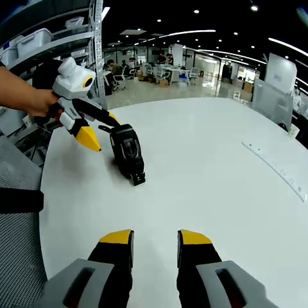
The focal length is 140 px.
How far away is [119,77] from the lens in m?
4.24

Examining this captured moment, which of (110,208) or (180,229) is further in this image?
(110,208)

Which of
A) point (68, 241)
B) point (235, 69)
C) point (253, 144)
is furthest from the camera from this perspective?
point (235, 69)

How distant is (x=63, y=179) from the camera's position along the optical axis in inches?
10.07

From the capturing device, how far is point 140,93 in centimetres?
349.4

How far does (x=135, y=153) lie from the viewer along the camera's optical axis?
0.795 ft

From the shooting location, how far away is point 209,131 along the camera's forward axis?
0.41m

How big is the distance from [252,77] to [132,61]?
514.3cm

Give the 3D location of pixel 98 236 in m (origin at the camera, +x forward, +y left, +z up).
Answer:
(0.168, 0.086, -0.125)

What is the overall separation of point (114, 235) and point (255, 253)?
0.23m

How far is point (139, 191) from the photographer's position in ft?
0.78

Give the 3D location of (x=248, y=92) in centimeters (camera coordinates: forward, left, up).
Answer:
(392.9, -357.9, 244.2)

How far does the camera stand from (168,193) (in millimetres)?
232

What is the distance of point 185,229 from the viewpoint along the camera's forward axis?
0.18 meters

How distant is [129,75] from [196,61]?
2939mm

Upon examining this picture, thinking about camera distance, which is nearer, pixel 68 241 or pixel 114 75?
pixel 68 241

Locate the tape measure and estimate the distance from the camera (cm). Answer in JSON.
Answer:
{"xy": [127, 150], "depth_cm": 23.8}

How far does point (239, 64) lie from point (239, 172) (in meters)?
6.62
